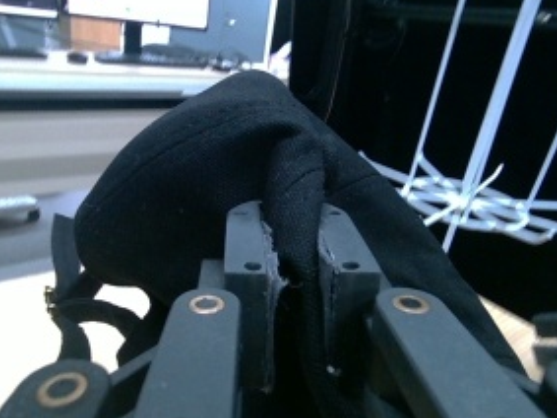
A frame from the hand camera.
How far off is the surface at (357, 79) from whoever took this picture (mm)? About 1474 millimeters from the camera.
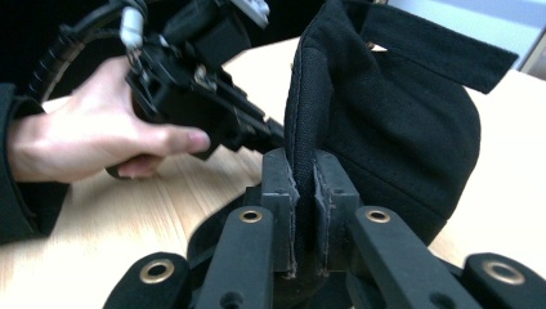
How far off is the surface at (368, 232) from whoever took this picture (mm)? About 64 millimeters from the camera.
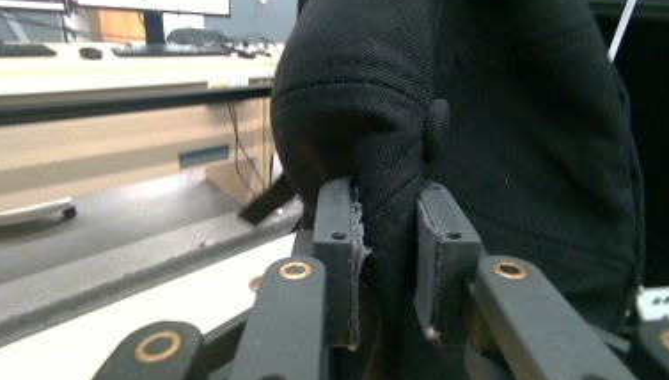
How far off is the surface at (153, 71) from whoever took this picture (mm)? About 1236 millimeters from the camera.
